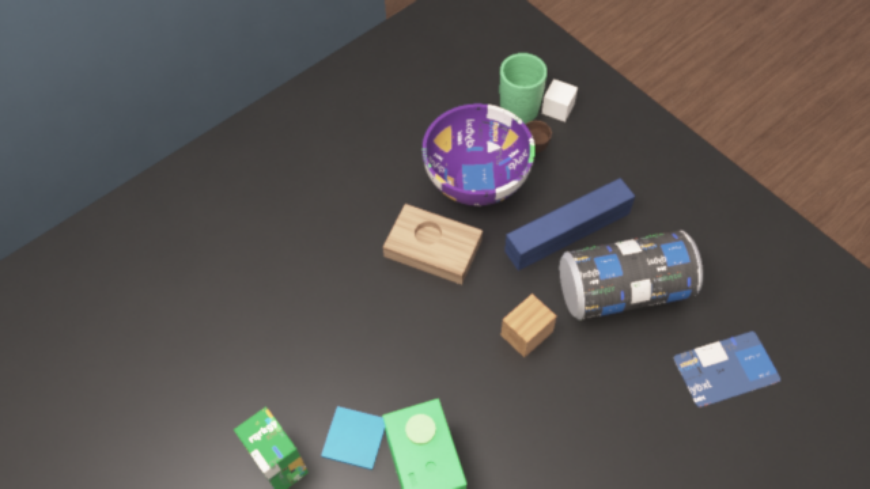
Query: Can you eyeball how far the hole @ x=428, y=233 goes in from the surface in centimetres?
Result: 1.1
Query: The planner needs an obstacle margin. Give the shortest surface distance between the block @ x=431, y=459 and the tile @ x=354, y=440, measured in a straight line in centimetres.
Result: 0.6
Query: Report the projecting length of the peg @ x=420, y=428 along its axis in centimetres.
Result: 0.6
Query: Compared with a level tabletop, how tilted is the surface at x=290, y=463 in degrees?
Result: 90
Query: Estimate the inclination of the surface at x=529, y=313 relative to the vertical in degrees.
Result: 90
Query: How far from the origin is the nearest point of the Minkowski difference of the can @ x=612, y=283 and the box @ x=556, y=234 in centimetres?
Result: 2.2
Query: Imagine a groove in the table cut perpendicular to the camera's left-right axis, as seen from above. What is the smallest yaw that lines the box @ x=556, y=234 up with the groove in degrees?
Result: 62
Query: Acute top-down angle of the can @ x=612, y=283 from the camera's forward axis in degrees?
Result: 79
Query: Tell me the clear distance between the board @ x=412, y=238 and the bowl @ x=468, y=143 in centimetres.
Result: 2.0
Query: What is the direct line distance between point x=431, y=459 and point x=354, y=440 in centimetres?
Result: 10.4
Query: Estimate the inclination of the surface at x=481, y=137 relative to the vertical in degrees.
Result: 37
